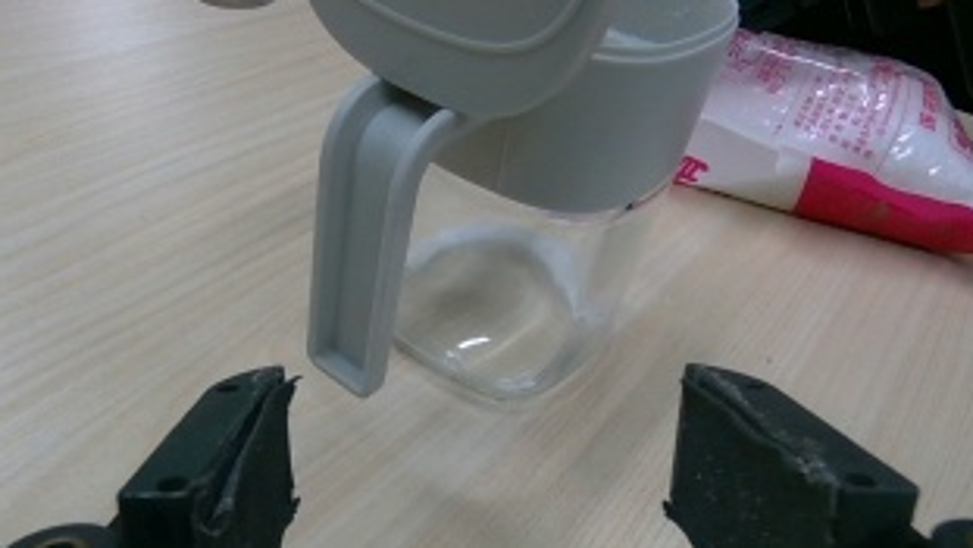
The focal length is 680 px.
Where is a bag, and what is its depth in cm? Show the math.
Position in the image: (846, 129)
Endpoints: (856, 231), (900, 64)
Size in the image = √((900 − 856)² + (231 − 64)²) = 173 px
Actual size ≈ 7.0 cm
Distance = focal length × actual size / size in the image = 680 × 7.0 / 173 = 27.5 cm
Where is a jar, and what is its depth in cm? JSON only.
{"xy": [520, 286], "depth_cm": 24.5}
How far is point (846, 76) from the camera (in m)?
0.280
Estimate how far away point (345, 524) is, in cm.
16.9
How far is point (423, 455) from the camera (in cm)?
18.7
